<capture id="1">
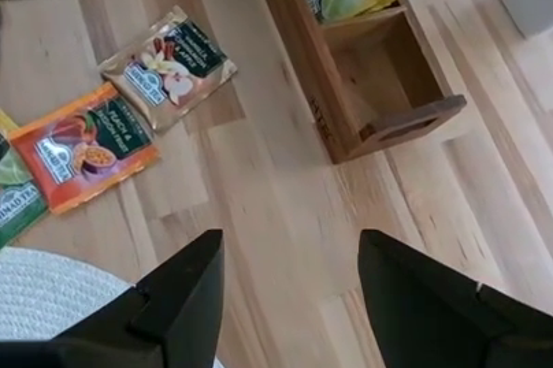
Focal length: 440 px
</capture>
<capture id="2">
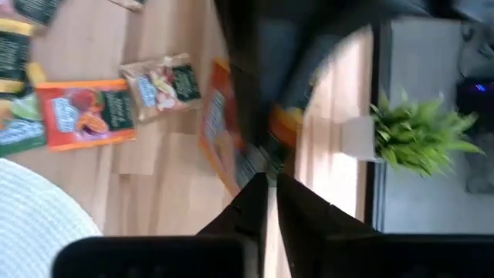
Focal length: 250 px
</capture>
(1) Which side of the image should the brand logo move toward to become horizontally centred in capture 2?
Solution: Right
